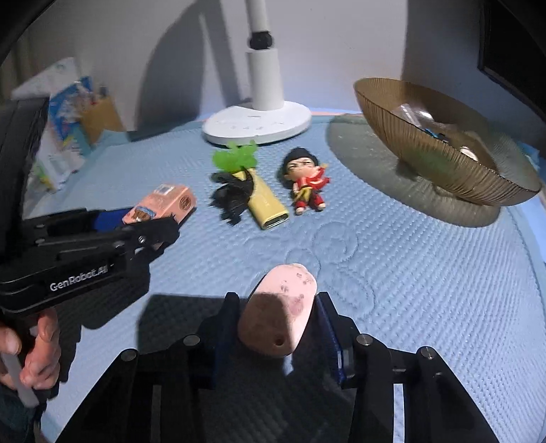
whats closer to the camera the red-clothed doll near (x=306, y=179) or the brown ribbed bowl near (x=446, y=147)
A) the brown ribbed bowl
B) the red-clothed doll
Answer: A
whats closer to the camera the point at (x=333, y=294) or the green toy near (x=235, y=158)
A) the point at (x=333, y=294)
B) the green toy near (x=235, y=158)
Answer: A
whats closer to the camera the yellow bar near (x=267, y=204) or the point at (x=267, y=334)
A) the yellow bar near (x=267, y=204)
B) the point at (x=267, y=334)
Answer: B
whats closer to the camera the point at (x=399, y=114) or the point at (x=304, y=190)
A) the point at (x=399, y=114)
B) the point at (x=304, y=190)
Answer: B
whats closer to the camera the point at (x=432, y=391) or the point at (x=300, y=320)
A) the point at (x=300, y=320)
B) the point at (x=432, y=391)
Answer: B
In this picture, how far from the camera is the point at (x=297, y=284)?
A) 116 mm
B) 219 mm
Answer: A
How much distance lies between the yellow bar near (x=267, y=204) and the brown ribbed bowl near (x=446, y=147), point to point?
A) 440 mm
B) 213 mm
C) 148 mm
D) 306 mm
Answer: C
